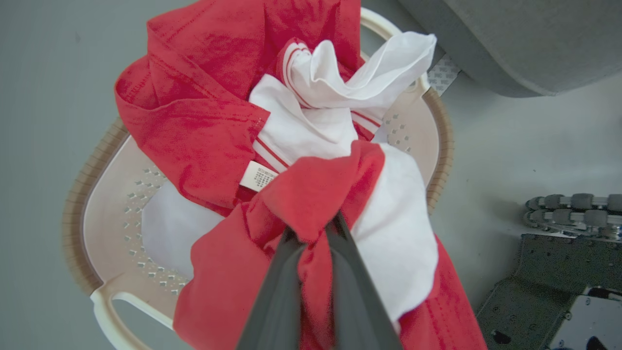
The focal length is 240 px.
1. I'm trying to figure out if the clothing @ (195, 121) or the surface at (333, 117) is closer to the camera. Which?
clothing @ (195, 121)
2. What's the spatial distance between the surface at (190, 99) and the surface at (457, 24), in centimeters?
32
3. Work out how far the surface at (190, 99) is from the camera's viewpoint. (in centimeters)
17
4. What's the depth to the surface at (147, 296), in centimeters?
19
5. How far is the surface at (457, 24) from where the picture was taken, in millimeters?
279
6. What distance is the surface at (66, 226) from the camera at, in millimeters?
158
